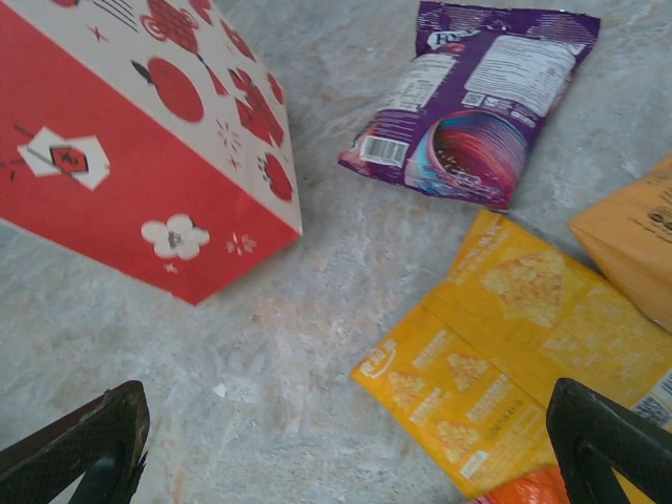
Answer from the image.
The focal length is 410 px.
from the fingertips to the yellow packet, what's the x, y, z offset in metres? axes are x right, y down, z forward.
[0.081, 0.019, 0.112]

